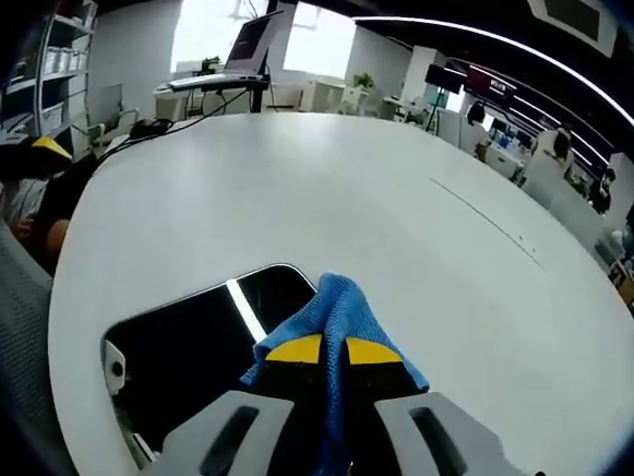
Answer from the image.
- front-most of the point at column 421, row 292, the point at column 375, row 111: the point at column 421, row 292
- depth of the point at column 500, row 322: 15.7 cm
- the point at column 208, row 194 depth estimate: 23.2 cm
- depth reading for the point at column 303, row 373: 7.4 cm
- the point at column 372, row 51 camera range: 431.8 cm
